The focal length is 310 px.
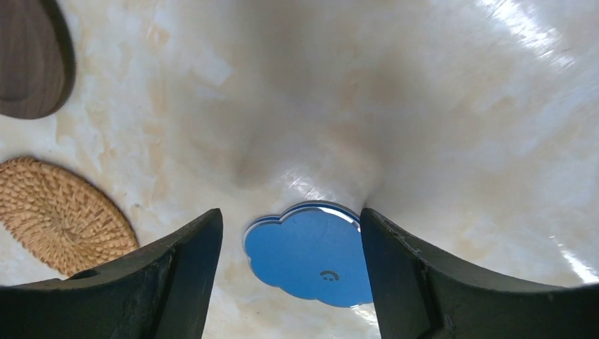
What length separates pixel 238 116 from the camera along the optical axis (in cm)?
13.8

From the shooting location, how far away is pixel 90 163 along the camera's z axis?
0.17 m

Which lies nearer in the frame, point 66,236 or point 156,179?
point 156,179

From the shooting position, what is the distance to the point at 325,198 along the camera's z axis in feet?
0.49

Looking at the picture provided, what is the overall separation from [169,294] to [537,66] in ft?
0.46

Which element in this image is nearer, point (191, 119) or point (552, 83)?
point (552, 83)

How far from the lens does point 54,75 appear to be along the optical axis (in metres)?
0.14

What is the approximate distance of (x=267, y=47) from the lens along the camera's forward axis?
0.394 feet

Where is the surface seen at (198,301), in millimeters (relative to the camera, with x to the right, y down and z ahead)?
(-37, 48, 112)

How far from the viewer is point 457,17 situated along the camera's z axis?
101mm

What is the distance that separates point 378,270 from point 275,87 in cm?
8.5

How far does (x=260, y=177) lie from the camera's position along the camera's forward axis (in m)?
0.15

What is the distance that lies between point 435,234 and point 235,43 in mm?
126

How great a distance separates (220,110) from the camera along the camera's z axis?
13.9 cm

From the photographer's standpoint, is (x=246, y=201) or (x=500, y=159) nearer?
(x=500, y=159)

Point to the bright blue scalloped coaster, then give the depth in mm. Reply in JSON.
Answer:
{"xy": [314, 251], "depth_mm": 169}

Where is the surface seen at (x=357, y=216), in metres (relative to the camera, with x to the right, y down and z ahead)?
(0.029, 0.022, 0.152)

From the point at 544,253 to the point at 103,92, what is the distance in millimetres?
223
